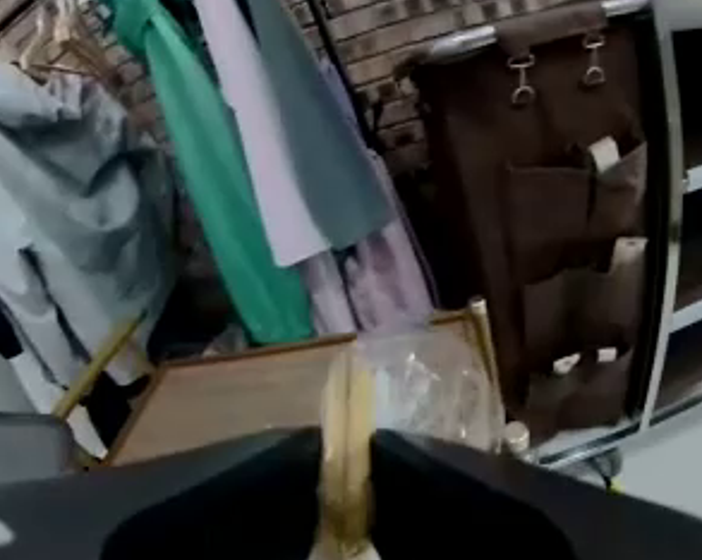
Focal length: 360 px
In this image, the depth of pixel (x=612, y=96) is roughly 39.1 cm.
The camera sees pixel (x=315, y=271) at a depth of 71.6 cm.
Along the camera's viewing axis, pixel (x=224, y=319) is 118.0 cm out.
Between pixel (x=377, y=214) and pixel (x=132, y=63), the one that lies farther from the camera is pixel (x=132, y=63).
